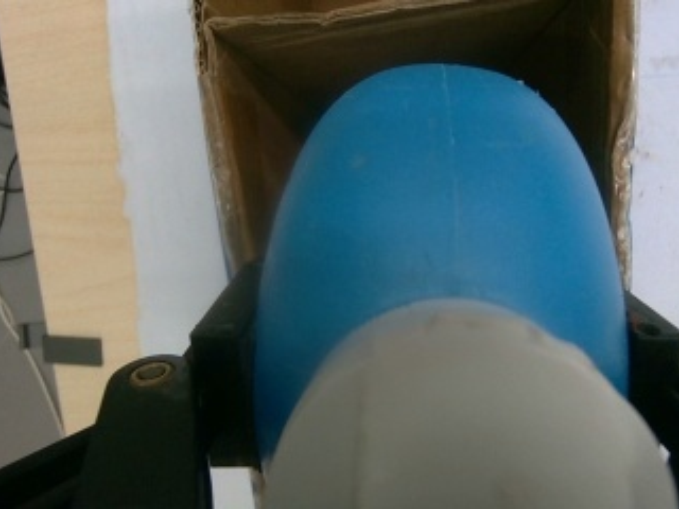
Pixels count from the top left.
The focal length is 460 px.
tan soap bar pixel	no tan soap bar visible
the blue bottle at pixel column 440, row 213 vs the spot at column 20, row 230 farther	the spot at column 20, row 230
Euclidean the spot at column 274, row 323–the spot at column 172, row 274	242 millimeters
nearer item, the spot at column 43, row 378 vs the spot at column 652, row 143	the spot at column 652, row 143
